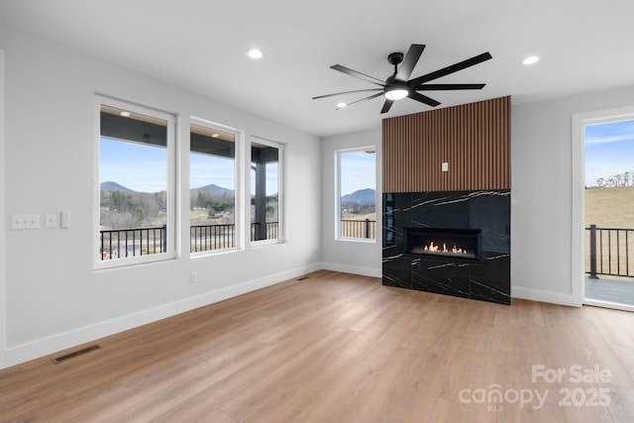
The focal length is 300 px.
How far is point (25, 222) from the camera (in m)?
2.578
